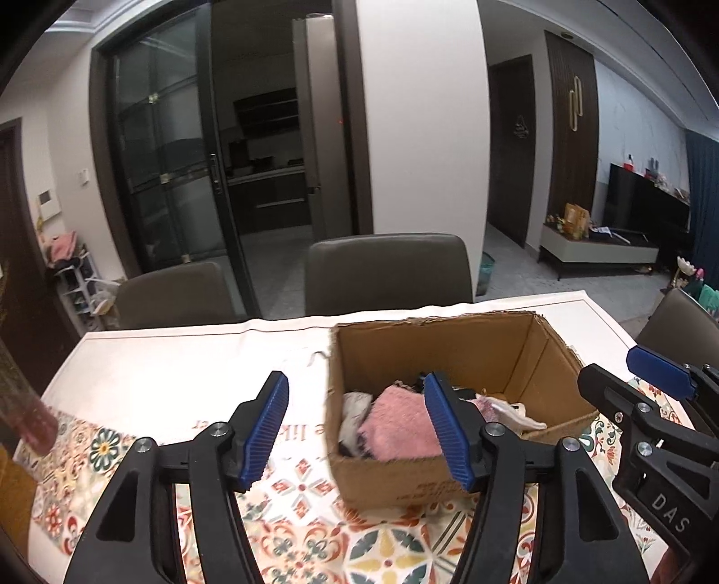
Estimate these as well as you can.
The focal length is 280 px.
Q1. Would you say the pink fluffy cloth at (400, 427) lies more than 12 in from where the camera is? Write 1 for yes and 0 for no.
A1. 0

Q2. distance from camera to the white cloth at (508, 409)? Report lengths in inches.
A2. 8.2 in

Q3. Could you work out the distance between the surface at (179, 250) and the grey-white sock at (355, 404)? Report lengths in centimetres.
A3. 160.4 cm

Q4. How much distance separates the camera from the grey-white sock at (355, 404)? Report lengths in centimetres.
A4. 24.8 cm

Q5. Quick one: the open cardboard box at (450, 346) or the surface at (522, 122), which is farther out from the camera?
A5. the surface at (522, 122)

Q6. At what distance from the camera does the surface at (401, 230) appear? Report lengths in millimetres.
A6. 1297 mm

